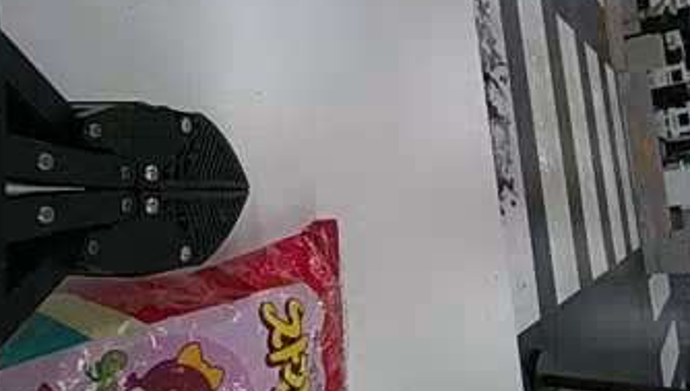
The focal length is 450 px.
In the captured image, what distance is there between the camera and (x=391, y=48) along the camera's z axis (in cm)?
37.4

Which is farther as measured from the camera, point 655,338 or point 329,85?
point 655,338

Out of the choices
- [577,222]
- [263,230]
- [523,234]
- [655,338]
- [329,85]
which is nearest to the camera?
[263,230]

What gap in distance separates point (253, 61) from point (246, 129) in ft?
0.140

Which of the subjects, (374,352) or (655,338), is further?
(655,338)

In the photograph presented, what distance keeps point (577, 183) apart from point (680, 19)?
5.624 meters

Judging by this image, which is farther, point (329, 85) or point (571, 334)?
point (571, 334)

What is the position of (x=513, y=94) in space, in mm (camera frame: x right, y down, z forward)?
(1025, -617, 2640)

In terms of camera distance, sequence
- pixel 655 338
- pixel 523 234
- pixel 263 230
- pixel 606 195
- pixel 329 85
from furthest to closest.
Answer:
1. pixel 655 338
2. pixel 606 195
3. pixel 523 234
4. pixel 329 85
5. pixel 263 230

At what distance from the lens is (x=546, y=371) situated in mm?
2452

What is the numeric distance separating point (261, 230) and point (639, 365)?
17.992 feet

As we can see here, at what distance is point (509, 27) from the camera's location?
2717 millimetres

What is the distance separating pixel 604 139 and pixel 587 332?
2.184 metres

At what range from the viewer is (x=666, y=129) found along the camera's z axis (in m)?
7.390

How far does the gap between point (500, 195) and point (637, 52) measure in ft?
15.317

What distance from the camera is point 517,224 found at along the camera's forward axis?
7.997 ft

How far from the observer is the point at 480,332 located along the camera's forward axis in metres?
0.424

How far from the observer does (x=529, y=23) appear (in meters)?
3.037

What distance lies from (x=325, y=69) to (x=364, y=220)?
109mm

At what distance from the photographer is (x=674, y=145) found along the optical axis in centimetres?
788.9

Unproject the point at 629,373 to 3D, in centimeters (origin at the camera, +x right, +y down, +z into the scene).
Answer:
(267.2, 167.6, 402.3)

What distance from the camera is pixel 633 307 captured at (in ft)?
14.896

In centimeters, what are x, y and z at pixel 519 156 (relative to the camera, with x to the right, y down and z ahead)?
(103.4, -23.3, 257.6)
